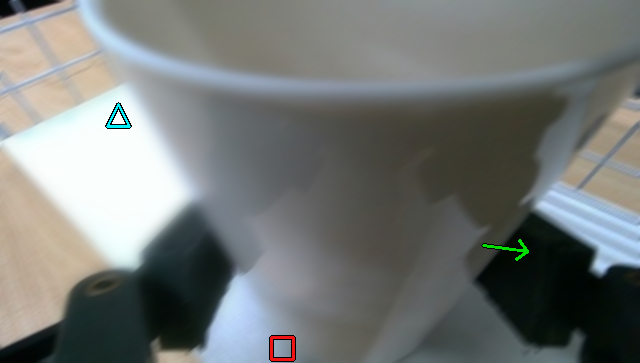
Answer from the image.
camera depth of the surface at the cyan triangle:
0.19 metres
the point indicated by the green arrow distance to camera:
0.07 metres
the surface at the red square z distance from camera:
0.11 metres
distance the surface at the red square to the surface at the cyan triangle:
0.17 metres
